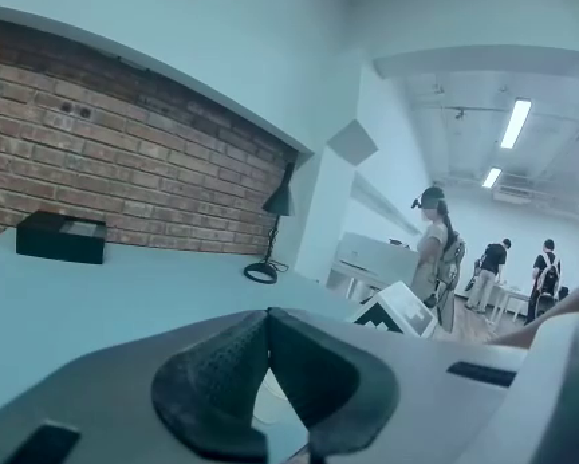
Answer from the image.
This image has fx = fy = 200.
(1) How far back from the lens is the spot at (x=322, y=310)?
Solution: Around 69.4 centimetres.
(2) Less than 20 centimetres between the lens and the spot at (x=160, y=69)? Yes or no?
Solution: No.
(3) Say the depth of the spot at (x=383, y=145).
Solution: Around 188.1 centimetres.
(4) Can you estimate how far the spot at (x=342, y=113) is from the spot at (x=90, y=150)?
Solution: Around 119.5 centimetres.
